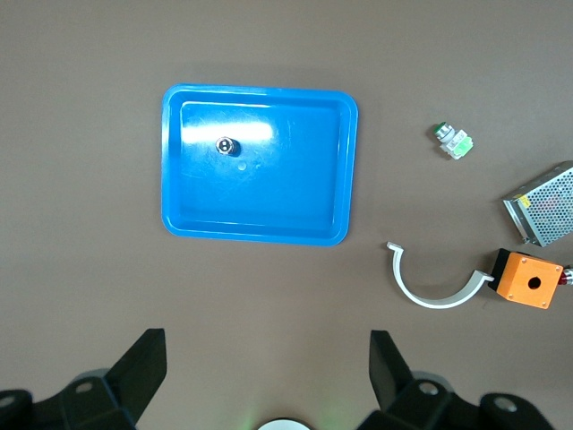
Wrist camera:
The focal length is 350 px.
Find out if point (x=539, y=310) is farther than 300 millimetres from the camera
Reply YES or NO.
YES
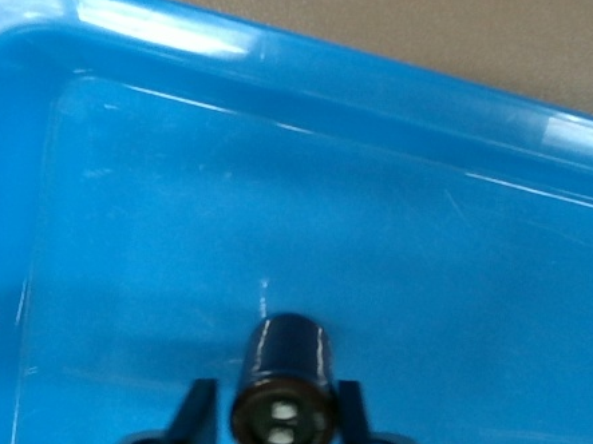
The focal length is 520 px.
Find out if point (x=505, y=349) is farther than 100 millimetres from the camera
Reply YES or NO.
YES
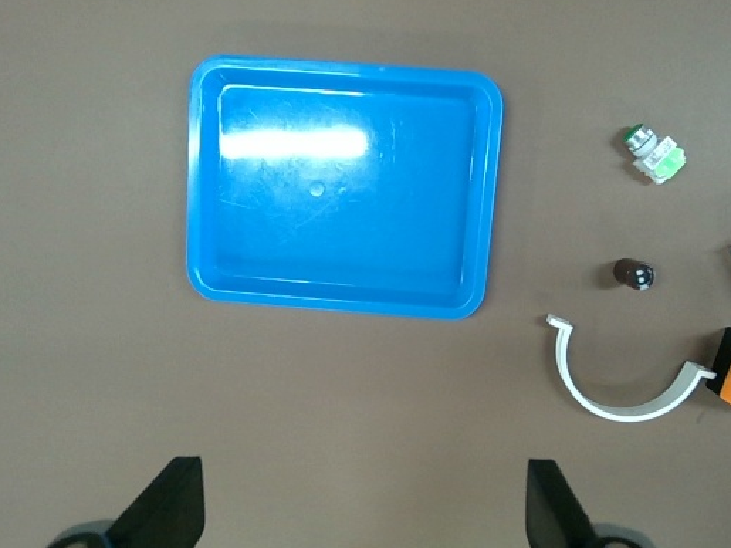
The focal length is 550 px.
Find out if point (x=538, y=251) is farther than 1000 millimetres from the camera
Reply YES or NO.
NO
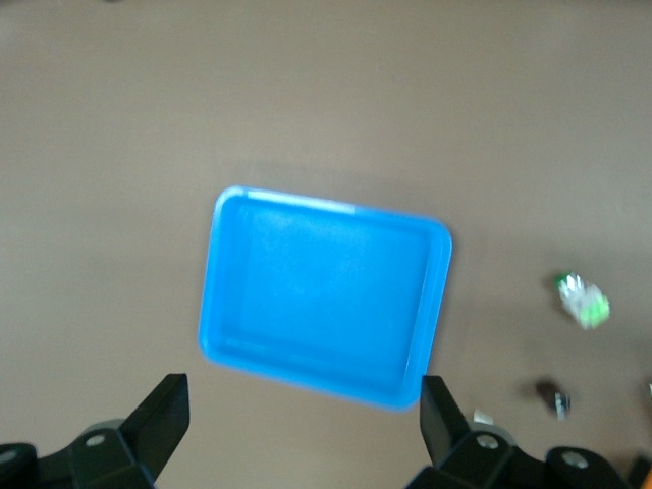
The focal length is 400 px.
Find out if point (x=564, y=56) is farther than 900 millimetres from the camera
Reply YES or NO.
NO
